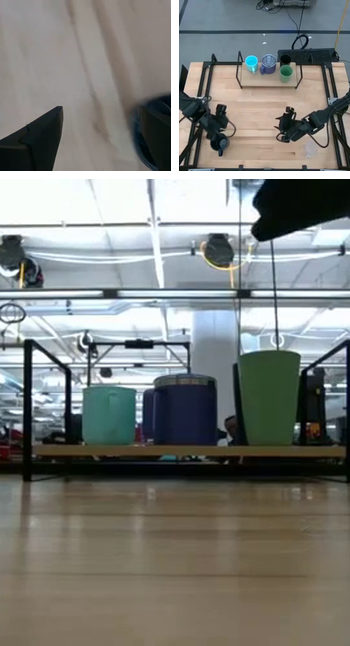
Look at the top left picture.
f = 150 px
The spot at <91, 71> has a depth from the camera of 29 cm.
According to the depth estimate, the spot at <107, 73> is 28 cm from the camera.
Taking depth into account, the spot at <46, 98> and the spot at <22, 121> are 6 cm apart.
